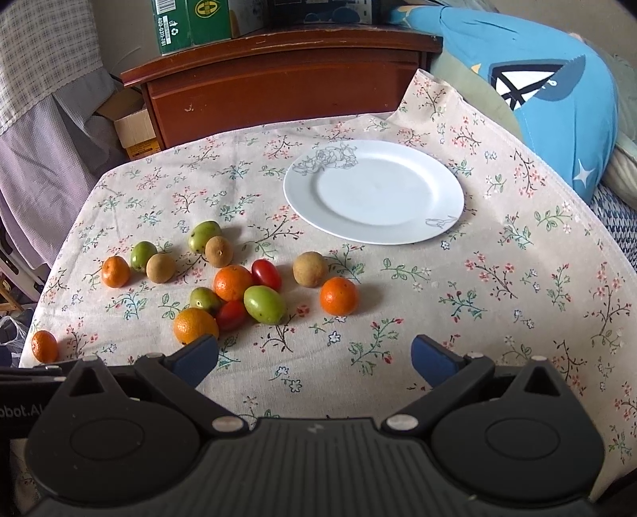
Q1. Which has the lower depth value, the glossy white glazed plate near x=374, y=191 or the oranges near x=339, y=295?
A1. It's the oranges.

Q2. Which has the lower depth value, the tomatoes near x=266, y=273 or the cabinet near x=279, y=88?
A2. It's the tomatoes.

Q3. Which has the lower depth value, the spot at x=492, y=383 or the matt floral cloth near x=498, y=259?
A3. It's the spot at x=492, y=383.

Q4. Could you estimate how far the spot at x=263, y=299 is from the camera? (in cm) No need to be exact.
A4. That's 22 centimetres.

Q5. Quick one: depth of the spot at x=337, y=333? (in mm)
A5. 222 millimetres from the camera.

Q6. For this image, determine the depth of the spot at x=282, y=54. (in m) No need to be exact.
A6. 0.35 metres from the camera.

